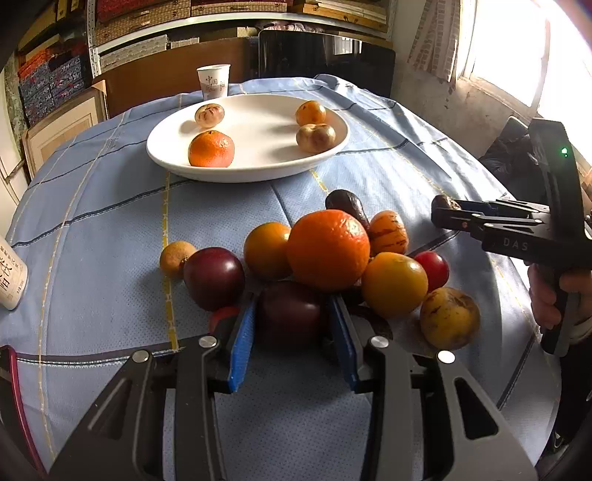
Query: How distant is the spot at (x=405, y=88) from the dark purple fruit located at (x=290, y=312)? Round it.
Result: approximately 180 cm
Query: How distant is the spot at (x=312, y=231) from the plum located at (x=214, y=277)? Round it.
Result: approximately 6 cm
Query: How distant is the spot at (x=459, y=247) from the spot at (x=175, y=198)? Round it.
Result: approximately 29 cm
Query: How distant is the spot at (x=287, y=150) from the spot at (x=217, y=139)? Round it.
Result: approximately 10 cm
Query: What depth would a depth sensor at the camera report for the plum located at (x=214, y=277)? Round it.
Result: approximately 12 cm
